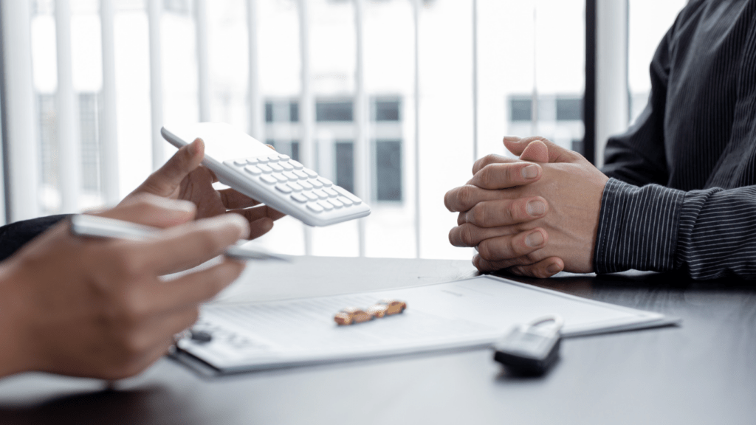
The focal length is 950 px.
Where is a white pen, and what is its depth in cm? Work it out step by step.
Location: (151, 232)
Endpoints: (71, 221), (290, 260)
Size in the image = sqrt((290 - 71)^2 + (260 - 221)^2) = 222 px
True size: about 11.4 cm
Depth = focal length * true size / size in the image = 950 * 11.4 / 222 = 48.8 cm
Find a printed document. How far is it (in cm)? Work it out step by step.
Location: (393, 333)
Endpoints: (178, 344), (665, 317)
Size in the image = sqrt((665 - 178)^2 + (344 - 317)^2) = 488 px
True size: about 31.1 cm
Depth = focal length * true size / size in the image = 950 * 31.1 / 488 = 60.5 cm
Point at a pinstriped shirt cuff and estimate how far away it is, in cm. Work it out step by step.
Location: (637, 228)
Endpoints: (611, 272), (661, 186)
Size in the image = sqrt((661 - 611)^2 + (272 - 186)^2) = 99 px
True size: about 8.1 cm
Depth = focal length * true size / size in the image = 950 * 8.1 / 99 = 77.7 cm
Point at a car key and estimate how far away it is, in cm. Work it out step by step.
Location: (531, 346)
Endpoints: (502, 364), (563, 323)
Size in the image = sqrt((563 - 502)^2 + (364 - 323)^2) = 73 px
True size: about 4.2 cm
Depth = focal length * true size / size in the image = 950 * 4.2 / 73 = 54.7 cm
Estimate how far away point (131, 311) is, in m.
0.480
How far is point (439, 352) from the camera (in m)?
0.562
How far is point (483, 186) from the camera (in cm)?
80.5
